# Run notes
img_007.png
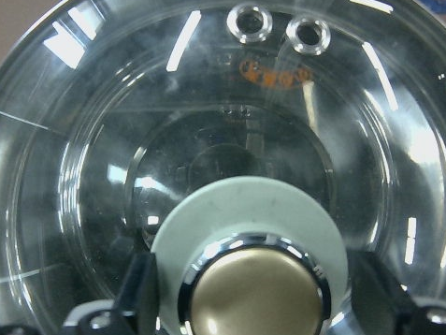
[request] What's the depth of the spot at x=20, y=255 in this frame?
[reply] 18.9 centimeters or so.
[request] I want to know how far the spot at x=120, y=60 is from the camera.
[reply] 18.3 centimeters or so.
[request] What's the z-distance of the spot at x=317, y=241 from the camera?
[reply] Roughly 14.3 centimeters from the viewpoint.
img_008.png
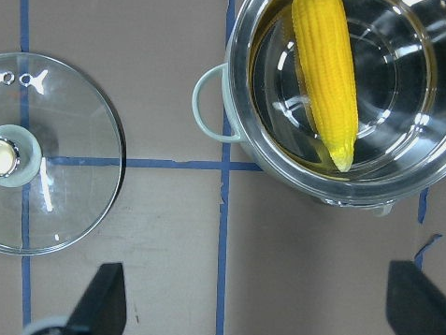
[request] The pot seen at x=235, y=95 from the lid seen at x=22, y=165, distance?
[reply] Somewhere around 25.2 centimeters.
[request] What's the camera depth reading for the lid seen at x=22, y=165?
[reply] About 47.3 centimeters.
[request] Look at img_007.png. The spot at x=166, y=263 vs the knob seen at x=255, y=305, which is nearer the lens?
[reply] Going with the knob seen at x=255, y=305.
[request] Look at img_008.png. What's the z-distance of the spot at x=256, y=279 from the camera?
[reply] Estimated at 53.6 centimeters.
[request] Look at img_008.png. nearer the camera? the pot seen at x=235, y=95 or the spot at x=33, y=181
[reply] It looks like the pot seen at x=235, y=95 is nearer.
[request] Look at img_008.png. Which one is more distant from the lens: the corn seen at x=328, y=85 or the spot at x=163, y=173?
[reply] I'd go with the spot at x=163, y=173.
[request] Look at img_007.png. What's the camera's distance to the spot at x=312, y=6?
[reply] Approximately 17.6 centimeters.
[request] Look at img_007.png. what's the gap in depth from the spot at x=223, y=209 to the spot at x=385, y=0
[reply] The spot at x=385, y=0 is farther by 2.7 centimeters.
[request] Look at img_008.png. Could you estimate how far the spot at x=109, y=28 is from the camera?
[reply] 50.9 centimeters, roughly.
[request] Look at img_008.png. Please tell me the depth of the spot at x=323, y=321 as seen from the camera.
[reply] Somewhere near 54.0 centimeters.
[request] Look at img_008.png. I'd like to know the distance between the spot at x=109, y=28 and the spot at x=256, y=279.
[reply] Estimated: 34.7 centimeters.
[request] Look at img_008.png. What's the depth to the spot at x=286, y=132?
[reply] That's 47.1 centimeters.
